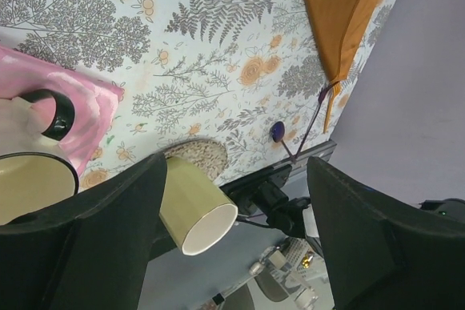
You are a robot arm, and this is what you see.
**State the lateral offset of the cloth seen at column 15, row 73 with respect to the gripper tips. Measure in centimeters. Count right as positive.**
-17

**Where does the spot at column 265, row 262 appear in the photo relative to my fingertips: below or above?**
below

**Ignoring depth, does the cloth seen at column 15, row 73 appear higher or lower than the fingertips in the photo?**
higher

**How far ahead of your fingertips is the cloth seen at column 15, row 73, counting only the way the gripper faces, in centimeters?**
10

